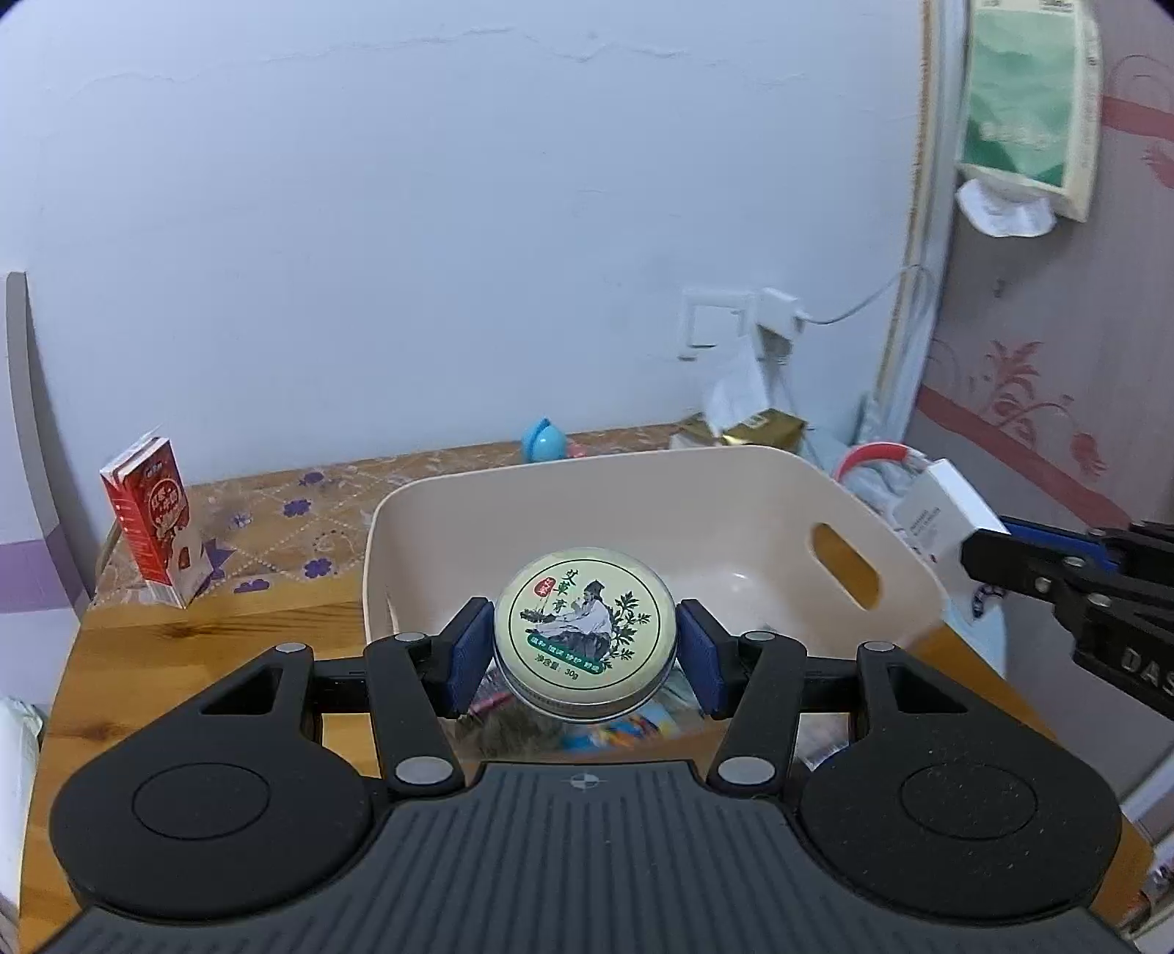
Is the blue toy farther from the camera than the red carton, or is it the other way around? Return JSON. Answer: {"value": "blue toy"}
